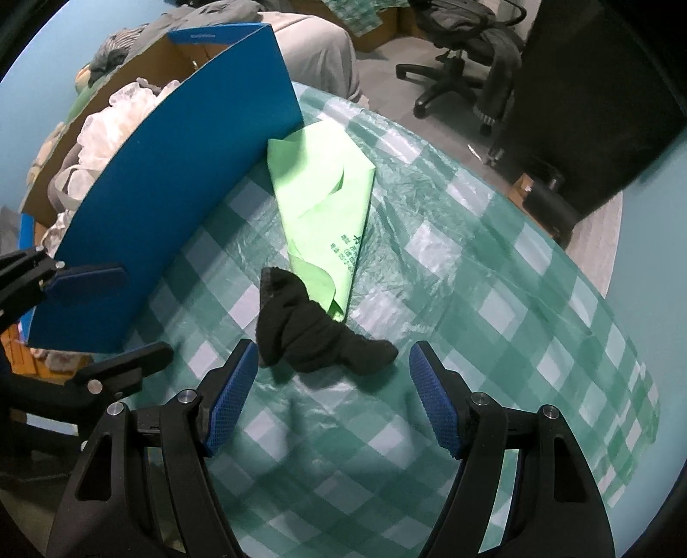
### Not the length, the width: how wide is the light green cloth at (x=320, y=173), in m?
0.062 metres

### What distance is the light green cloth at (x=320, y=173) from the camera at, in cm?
20.3 centimetres

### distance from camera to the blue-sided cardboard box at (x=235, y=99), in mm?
150 millimetres

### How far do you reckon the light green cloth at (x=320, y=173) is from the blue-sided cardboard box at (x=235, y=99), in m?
0.092 metres

